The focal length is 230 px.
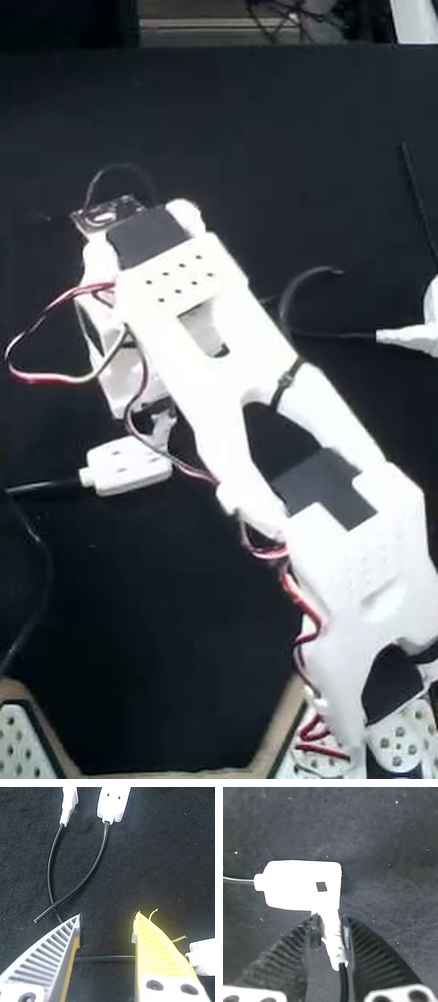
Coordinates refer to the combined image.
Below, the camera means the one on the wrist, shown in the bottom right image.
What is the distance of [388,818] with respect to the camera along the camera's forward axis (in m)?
0.130

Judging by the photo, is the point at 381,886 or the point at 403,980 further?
the point at 381,886

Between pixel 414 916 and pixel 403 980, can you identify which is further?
pixel 414 916

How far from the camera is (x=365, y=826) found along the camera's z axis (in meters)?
0.134

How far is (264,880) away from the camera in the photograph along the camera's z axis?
0.477 feet

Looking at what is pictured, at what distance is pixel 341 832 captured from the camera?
5.43 inches

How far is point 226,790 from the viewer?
0.425 feet

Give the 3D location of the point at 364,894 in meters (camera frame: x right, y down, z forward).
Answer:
(0.024, 0.000, 0.165)

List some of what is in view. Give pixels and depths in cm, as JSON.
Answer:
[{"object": "white socket block", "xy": [298, 885], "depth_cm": 14.1}, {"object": "white plug", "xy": [336, 955], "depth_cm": 12.5}]

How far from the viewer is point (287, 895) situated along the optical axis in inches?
5.81

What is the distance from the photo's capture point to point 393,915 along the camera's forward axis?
0.573 ft

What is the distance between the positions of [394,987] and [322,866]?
82 millimetres

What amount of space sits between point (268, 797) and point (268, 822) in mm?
14

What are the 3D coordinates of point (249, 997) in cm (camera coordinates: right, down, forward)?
(-2.6, 3.3, 7.7)

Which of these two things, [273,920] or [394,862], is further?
[273,920]

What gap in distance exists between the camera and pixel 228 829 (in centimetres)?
14.4

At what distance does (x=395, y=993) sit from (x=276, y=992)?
0.040m

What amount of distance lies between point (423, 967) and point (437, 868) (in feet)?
0.353
